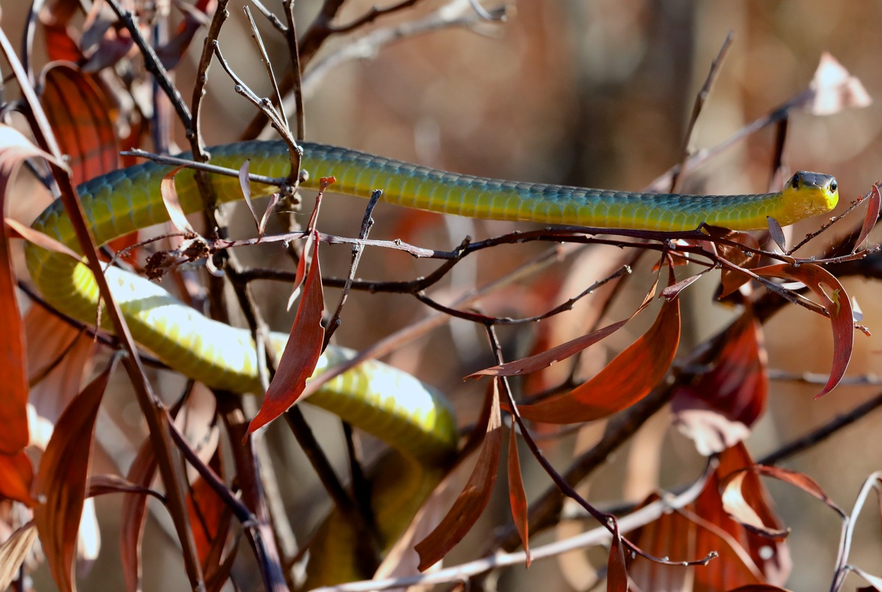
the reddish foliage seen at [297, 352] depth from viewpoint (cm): 53.9
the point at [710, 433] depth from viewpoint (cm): 76.5
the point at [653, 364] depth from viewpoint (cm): 63.2
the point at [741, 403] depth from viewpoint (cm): 80.2
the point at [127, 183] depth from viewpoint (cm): 72.9
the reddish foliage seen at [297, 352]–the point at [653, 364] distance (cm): 21.4
